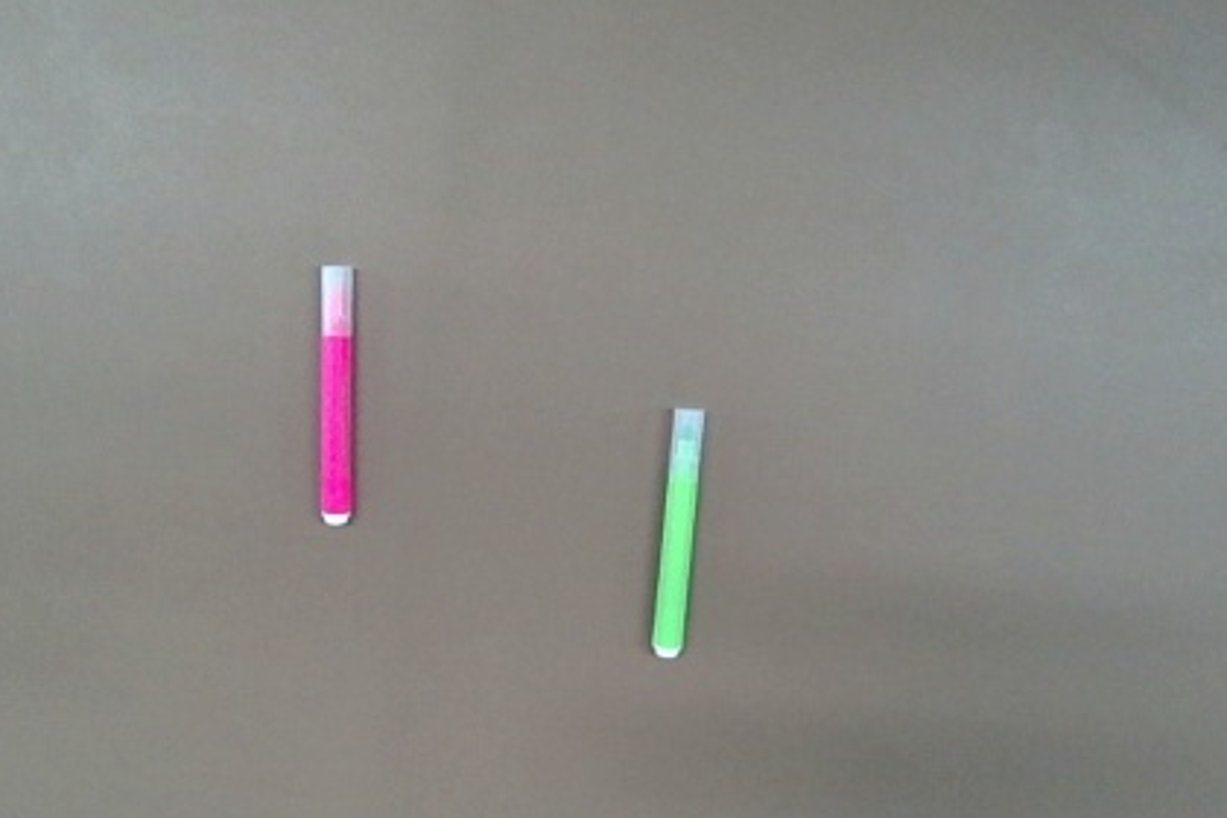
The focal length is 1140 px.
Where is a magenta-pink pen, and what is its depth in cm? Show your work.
Location: (334, 281)
Edge pixels: (337, 267), (337, 524)
Size in pixels = 524 − 267 = 257 px
Physical size ≈ 13.3 cm
Depth = focal length × physical size ÷ size in pixels = 1140 × 13.3 ÷ 257 = 59.0 cm
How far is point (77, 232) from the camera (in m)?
0.576
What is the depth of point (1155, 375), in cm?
58.3
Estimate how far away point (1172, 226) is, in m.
0.570
